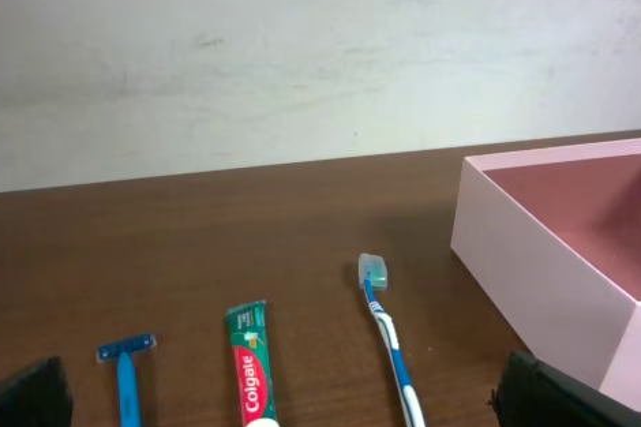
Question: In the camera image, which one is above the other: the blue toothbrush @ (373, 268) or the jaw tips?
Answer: The blue toothbrush @ (373, 268)

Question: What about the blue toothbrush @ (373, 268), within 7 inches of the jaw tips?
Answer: No

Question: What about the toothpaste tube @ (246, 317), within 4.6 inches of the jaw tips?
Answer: No

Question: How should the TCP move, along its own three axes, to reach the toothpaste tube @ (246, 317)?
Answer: Left: 1.2 inches, down: 5.3 inches, forward: 7.5 inches

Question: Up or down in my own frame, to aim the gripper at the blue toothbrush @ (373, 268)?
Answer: Down

